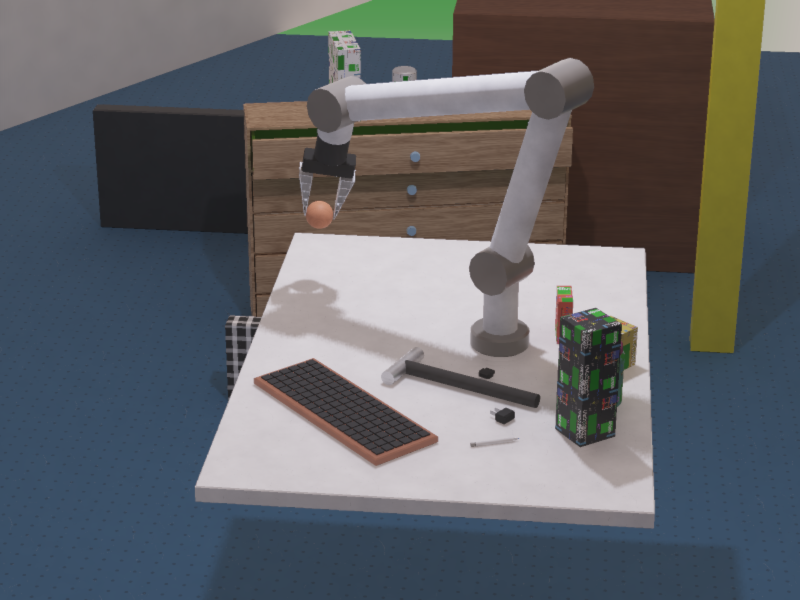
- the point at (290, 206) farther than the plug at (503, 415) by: 1.92 m
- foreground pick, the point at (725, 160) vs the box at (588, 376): the box at (588, 376)
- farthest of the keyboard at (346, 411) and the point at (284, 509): the point at (284, 509)
